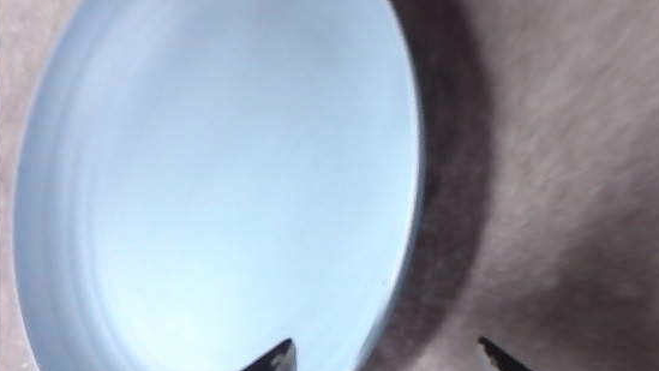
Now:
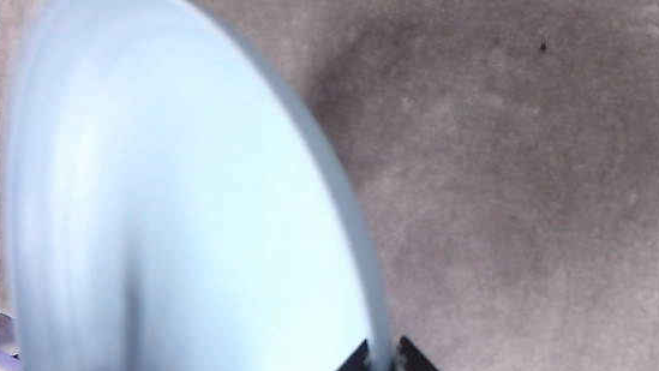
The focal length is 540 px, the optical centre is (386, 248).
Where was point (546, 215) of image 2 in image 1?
out of view
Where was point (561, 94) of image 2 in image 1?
out of view
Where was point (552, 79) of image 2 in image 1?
out of view
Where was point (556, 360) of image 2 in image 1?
out of view
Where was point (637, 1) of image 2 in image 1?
out of view
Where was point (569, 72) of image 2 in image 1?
out of view
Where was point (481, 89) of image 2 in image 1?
out of view
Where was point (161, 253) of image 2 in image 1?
out of view
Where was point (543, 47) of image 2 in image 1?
out of view
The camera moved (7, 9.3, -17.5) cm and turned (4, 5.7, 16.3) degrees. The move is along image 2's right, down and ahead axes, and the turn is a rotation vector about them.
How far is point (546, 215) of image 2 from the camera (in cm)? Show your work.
Match in image 1: out of view, so can't triangulate
Depth by eye ~ 26.8 cm
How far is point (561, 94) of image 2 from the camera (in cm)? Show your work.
Match in image 1: out of view, so can't triangulate
Depth by eye ~ 26.3 cm
